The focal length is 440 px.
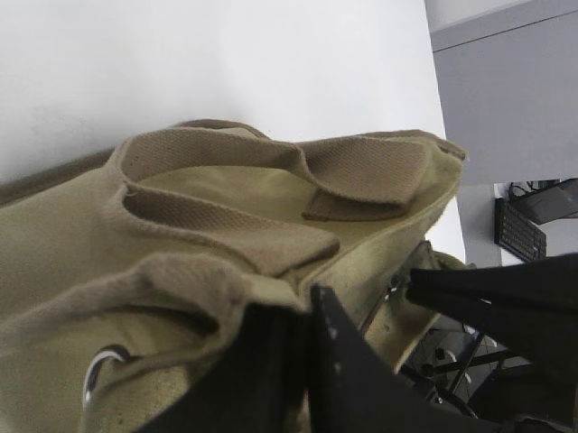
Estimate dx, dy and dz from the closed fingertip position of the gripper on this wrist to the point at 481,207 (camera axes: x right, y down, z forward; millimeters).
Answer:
(459, -24, 959)

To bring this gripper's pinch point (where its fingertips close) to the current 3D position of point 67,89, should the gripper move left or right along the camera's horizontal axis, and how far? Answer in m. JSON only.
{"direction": "left", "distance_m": 0.112}

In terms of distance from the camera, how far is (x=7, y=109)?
0.20 meters

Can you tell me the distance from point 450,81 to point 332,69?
2.080 ft

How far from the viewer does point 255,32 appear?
0.994ft

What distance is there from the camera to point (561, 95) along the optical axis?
79.5 centimetres

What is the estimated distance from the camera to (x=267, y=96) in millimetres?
313

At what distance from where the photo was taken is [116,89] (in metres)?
0.23

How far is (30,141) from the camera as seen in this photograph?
8.19 inches

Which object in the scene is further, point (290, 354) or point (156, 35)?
point (156, 35)

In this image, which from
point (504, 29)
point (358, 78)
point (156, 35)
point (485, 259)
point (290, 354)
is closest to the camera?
point (290, 354)

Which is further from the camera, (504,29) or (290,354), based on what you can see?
(504,29)

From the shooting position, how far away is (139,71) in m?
0.24

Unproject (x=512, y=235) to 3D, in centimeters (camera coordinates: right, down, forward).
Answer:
(54.0, 7.9, 109.1)

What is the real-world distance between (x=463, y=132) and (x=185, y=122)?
2.621ft

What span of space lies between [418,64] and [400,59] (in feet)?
0.12

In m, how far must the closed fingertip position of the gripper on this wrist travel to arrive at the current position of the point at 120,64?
0.18

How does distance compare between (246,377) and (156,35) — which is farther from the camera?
(156,35)

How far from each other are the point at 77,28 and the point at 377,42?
0.28m

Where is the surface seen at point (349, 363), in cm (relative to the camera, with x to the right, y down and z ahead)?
(1.1, 2.9, 8.0)

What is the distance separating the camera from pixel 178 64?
10.24 inches

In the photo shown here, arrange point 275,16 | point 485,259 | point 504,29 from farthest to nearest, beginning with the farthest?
1. point 485,259
2. point 504,29
3. point 275,16

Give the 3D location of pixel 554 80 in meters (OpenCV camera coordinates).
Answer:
(0.465, -0.218, 0.792)

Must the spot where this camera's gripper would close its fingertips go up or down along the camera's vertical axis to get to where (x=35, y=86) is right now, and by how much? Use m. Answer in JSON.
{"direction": "up", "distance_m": 0.087}

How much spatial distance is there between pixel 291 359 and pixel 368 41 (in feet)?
1.19

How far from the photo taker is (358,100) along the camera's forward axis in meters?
0.39
